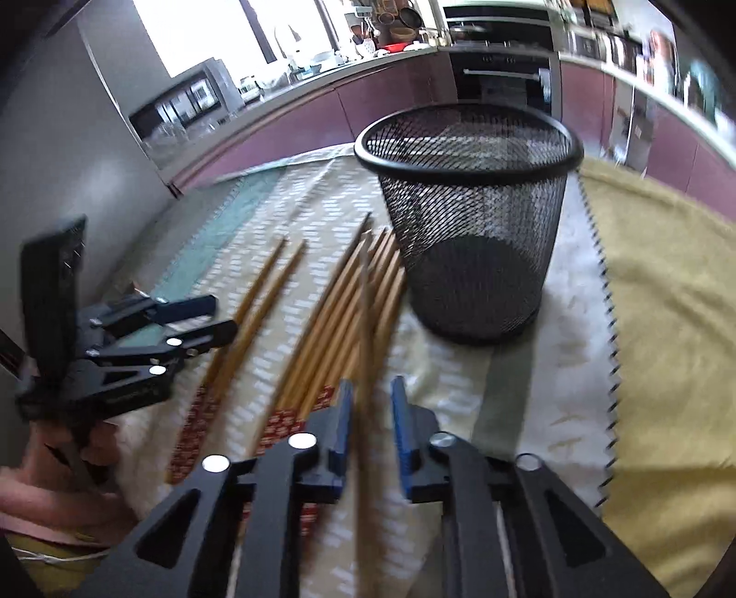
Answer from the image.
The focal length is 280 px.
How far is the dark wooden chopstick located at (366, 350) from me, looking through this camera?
I'd estimate 15.1 centimeters.
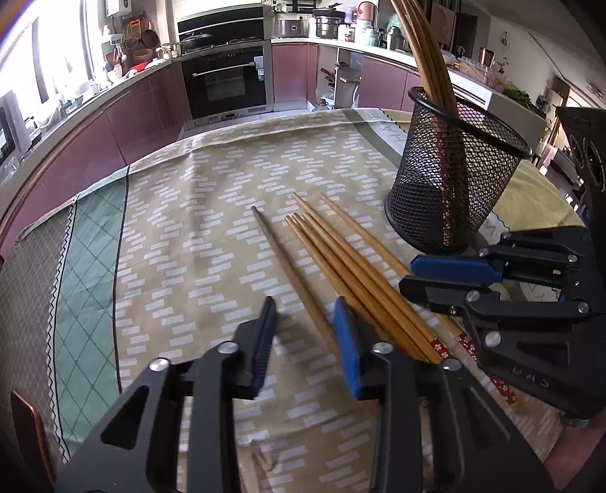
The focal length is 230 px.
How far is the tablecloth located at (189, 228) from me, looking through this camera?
I'd estimate 16.1 centimeters.
